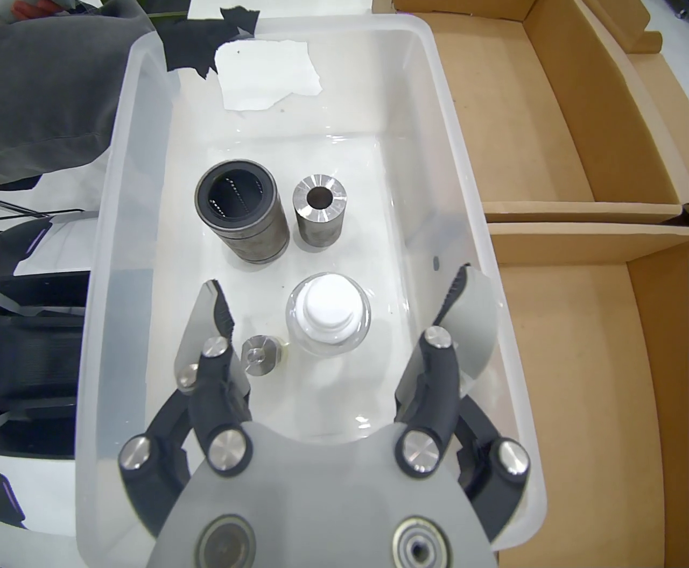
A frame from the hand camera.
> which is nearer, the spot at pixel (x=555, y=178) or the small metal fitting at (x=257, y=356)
That's the small metal fitting at (x=257, y=356).
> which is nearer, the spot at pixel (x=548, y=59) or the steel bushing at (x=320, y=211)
That's the steel bushing at (x=320, y=211).
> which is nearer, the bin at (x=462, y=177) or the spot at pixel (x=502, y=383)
That's the spot at pixel (x=502, y=383).
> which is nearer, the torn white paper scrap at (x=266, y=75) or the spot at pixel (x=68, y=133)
That's the torn white paper scrap at (x=266, y=75).
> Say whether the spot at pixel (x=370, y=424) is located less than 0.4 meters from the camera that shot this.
Yes.
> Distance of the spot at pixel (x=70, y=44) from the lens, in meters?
0.250 meters or so.
